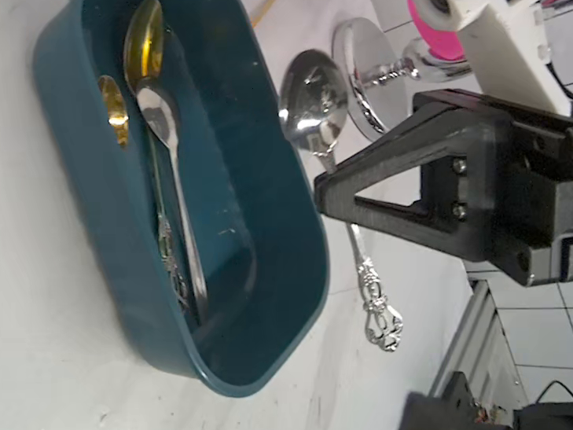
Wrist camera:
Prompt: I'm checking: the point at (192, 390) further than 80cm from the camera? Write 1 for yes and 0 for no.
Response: 0

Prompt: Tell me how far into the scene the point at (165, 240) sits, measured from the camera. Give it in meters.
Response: 0.358m.

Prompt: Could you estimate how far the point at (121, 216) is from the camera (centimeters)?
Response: 27.2cm.

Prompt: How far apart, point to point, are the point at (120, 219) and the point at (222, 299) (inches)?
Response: 5.7in.

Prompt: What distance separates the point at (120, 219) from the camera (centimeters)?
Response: 27.5cm.

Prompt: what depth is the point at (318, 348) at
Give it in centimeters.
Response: 51.1cm.

